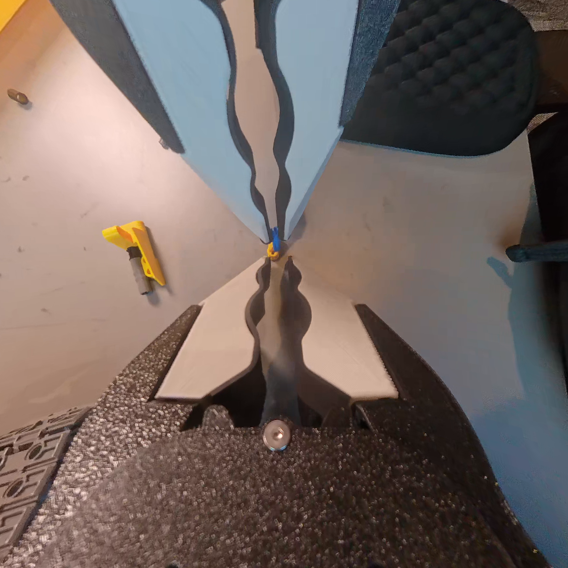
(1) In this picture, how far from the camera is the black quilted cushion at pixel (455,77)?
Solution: The distance from the camera to the black quilted cushion at pixel (455,77) is 16.0 centimetres.
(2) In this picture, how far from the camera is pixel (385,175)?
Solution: The distance from the camera to pixel (385,175) is 17.0 centimetres.
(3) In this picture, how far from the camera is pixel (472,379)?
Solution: The distance from the camera to pixel (472,379) is 14.3 centimetres.
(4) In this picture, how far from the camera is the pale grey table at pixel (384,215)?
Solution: The distance from the camera to the pale grey table at pixel (384,215) is 16.4 centimetres.
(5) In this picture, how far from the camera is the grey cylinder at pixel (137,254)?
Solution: The distance from the camera to the grey cylinder at pixel (137,254) is 15.3 centimetres.
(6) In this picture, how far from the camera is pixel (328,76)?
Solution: The distance from the camera to pixel (328,76) is 7.8 centimetres.
